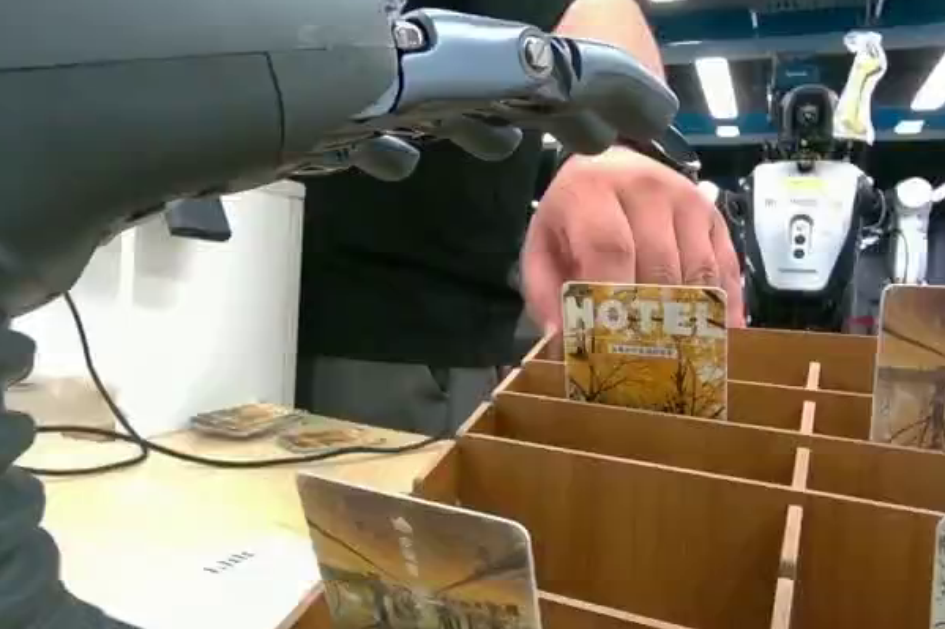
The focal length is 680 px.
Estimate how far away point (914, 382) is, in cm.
19.4
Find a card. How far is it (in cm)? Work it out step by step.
Pixel: (642, 330)
Opposite edges: (563, 346), (725, 353)
Apparent size = √((725 − 563)² + (353 − 346)²) = 162 px
Actual size ≈ 5.4 cm
Depth = focal length × actual size / apparent size = 680 × 5.4 / 162 = 22.7 cm
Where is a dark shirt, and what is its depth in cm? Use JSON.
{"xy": [410, 243], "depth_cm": 76.9}
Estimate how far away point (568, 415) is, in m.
0.225
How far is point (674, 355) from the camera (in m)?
0.222
